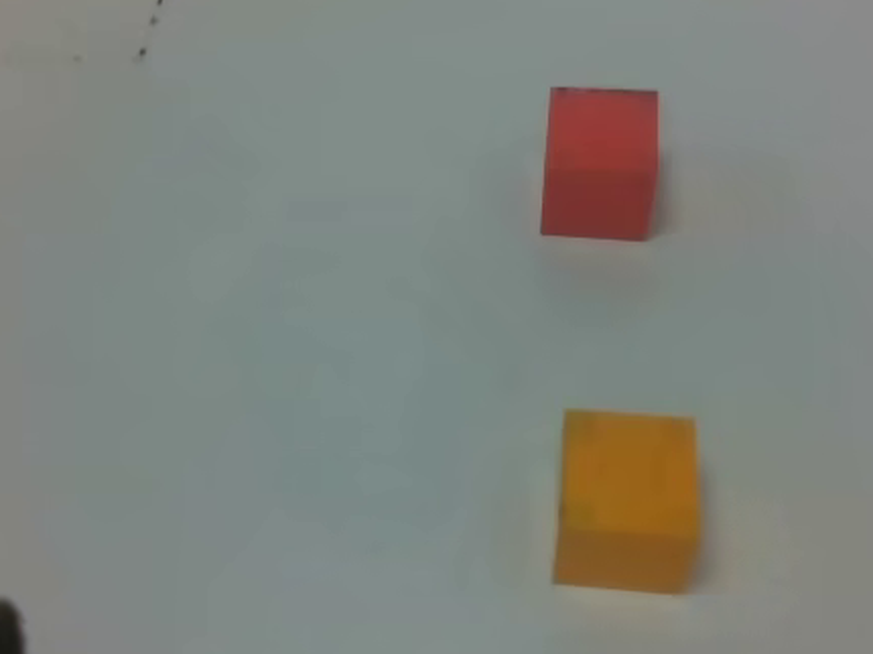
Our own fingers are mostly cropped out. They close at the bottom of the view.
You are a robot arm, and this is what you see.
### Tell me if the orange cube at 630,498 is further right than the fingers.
Yes.

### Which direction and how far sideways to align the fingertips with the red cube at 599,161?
Right by 0.073 meters.

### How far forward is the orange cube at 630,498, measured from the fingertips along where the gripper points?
Approximately 0.210 meters.

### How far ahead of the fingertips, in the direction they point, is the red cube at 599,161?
Approximately 0.327 meters.

